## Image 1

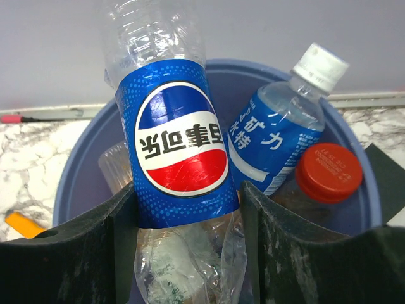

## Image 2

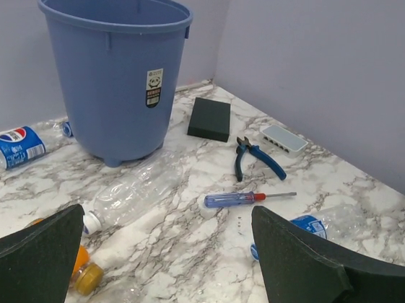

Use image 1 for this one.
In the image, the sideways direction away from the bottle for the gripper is left.
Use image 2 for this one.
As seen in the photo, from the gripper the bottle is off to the left.
